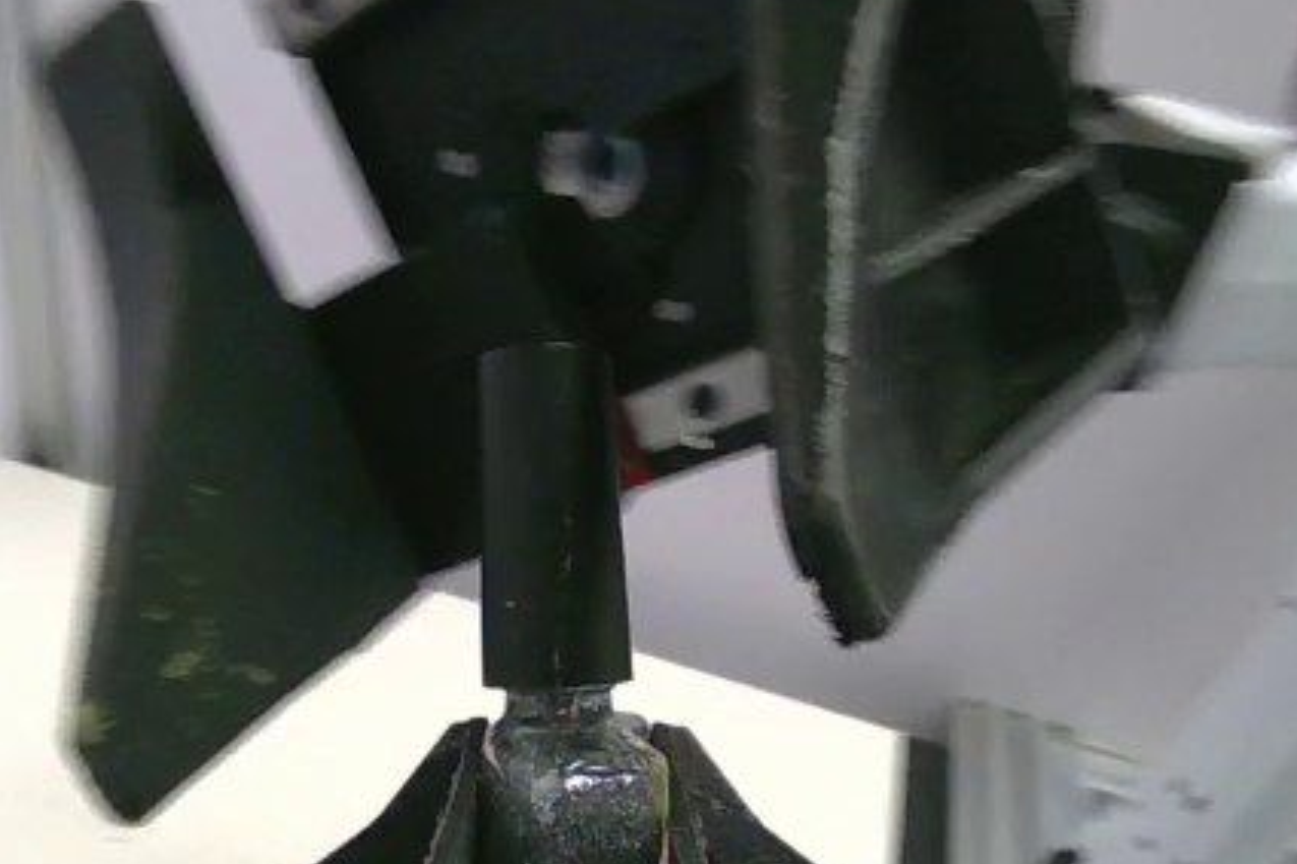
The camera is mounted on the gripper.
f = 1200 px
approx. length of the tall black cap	3.8 cm.
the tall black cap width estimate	1.5 cm.
